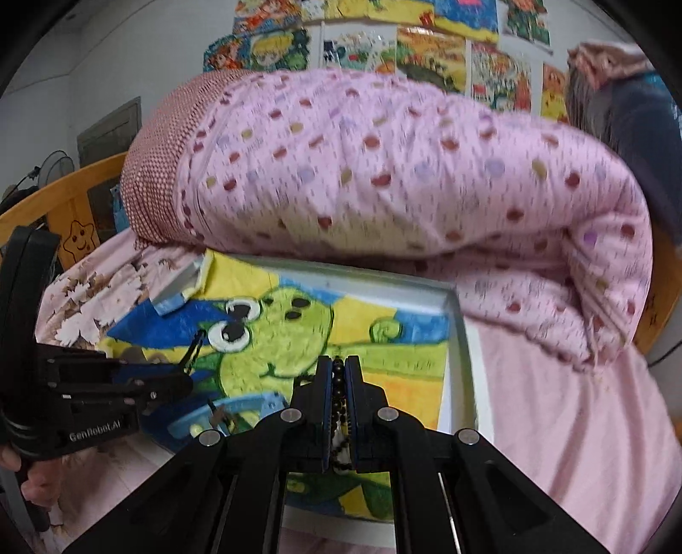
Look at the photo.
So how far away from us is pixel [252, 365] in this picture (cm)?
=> The depth is 24.4 centimeters.
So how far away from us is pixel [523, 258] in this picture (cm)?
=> The depth is 27.6 centimeters.
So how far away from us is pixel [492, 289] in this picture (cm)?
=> The depth is 28.7 centimeters.
